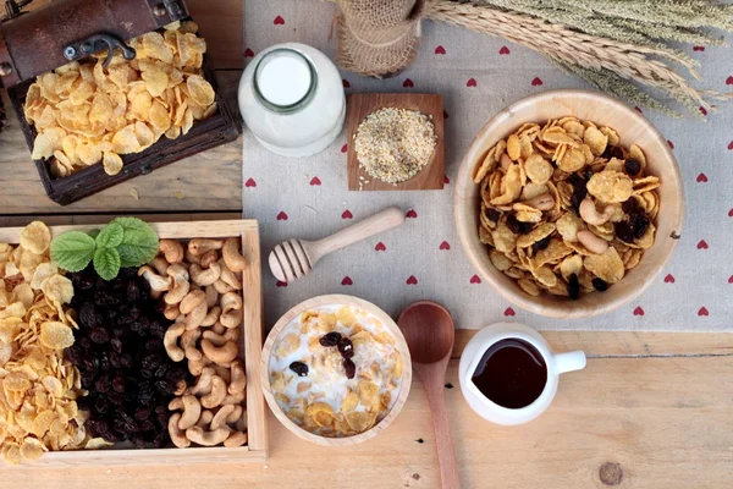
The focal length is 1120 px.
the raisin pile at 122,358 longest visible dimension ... 14.4 centimetres
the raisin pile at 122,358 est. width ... 6.9 centimetres
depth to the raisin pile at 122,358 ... 85.8 centimetres
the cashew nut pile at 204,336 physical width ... 5.8 centimetres
